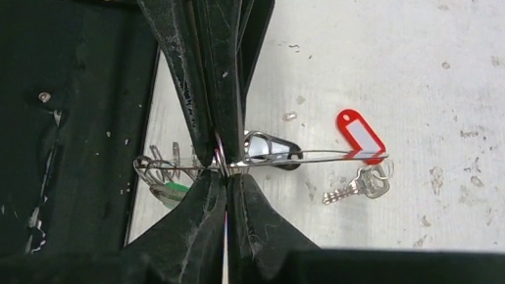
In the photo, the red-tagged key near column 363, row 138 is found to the right of the gripper.
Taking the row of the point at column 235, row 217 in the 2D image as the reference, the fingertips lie above it.
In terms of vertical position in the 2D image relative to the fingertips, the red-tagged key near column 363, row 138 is further up.
